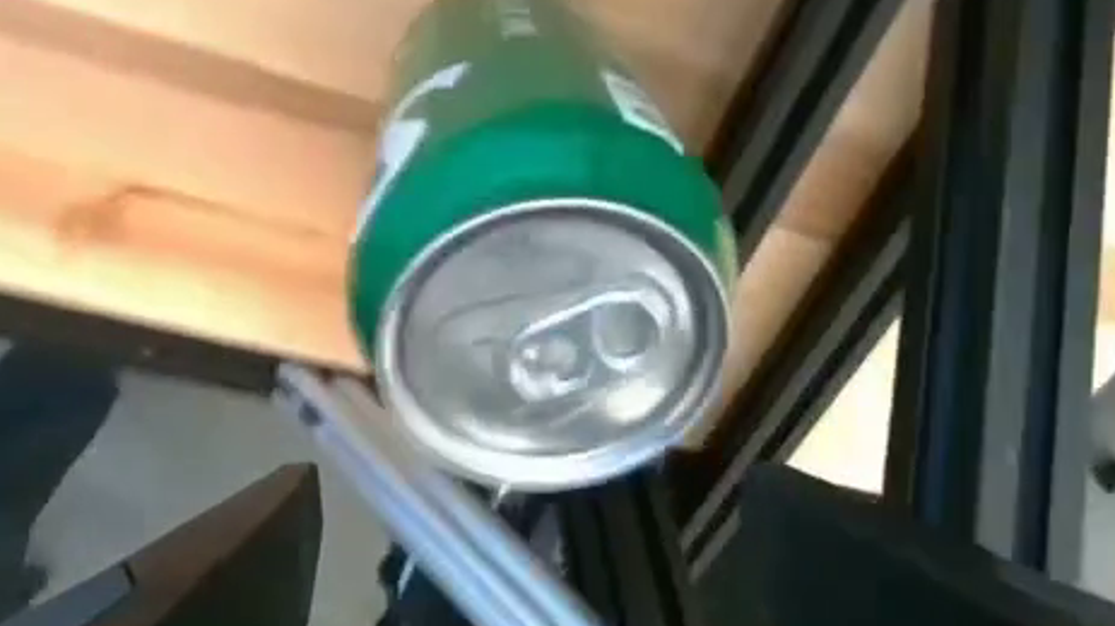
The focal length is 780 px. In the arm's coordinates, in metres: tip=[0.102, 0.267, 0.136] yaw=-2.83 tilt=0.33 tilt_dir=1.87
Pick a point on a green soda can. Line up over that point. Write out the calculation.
Green soda can: pixel (538, 266)
Going straight down, the gripper lands at: (536, 409)
Gap right in the image ~ -0.002 m
Gap up in the image ~ 0.025 m
Image right, in the arm's axes = (cos(yaw), sin(yaw)) = (cos(-2.83), sin(-2.83)) = (-0.952, -0.307)
Image up, in the arm's axes = (-sin(yaw), cos(yaw)) = (0.307, -0.952)
Move = gap right * image right + gap up * image up = -0.002 * (-0.952, -0.307) + 0.025 * (0.307, -0.952) = (0.010, -0.023) m
Goal = tip + move = (0.102, 0.267) + (0.010, -0.023) = (0.112, 0.244) m
Length of the move = sqrt(0.010**2 + (-0.023)**2) = 0.025 m
Lined up before the move (within 0.02 m)? 0.025 >= 0.02, so no
